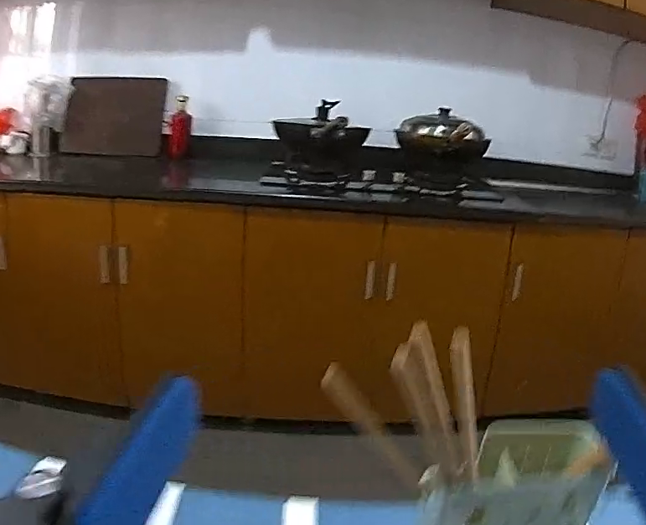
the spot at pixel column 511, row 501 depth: 31 centimetres
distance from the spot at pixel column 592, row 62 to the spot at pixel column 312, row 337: 160 centimetres
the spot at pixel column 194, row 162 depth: 178 centimetres
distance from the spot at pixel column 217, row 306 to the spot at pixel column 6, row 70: 143 centimetres
